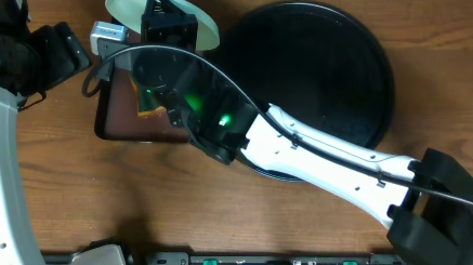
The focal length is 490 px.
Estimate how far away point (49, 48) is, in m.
0.608
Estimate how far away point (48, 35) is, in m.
0.608
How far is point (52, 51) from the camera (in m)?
0.608
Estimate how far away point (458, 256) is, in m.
0.457
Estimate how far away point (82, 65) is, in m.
0.629
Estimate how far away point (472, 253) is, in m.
0.462
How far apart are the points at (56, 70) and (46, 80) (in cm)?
1.7
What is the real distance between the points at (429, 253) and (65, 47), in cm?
47.7
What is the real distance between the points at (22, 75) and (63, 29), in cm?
11.9
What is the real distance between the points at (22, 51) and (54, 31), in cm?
7.3
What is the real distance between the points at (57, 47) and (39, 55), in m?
0.031
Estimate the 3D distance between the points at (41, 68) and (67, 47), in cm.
5.8
